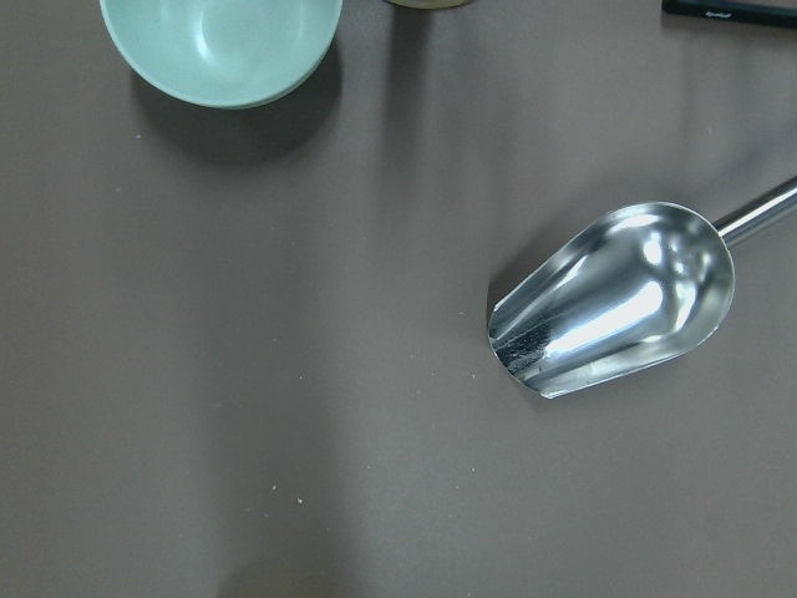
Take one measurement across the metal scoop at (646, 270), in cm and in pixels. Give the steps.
Physical size: about 9.6 cm
Edges: (624, 209), (678, 355)
Size in pixels = sqrt((678 - 624)^2 + (355 - 209)^2) = 156 px
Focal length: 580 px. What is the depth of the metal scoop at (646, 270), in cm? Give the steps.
Depth = focal length * physical size / size in pixels = 580 * 9.6 / 156 = 35.7 cm
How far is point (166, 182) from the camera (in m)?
0.374
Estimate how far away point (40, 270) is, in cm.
37.3
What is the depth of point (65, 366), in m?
0.377
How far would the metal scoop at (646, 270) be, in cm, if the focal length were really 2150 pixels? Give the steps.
Depth = focal length * physical size / size in pixels = 2150 * 9.6 / 156 = 132.3 cm
